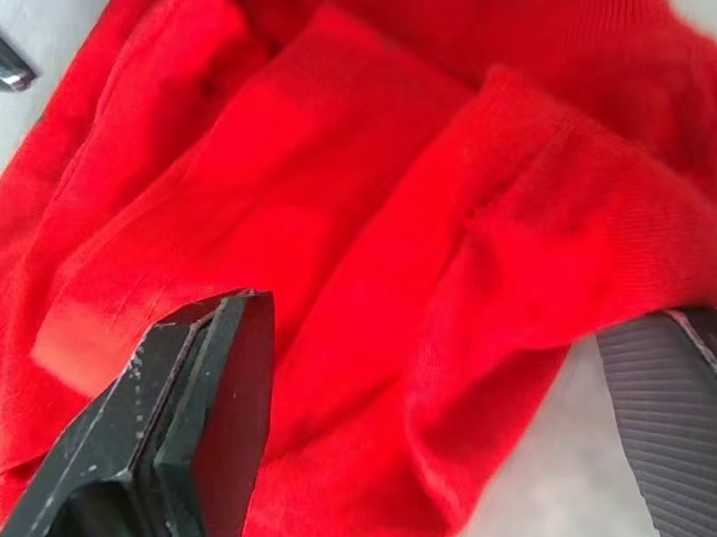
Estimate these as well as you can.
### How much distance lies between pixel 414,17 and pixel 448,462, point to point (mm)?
~100 mm

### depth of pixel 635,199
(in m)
~0.08 m

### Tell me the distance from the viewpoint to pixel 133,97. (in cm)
~15 cm

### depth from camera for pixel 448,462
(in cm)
~9 cm

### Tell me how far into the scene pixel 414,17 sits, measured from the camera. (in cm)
~13 cm

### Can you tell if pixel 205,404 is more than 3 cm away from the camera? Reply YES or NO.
YES

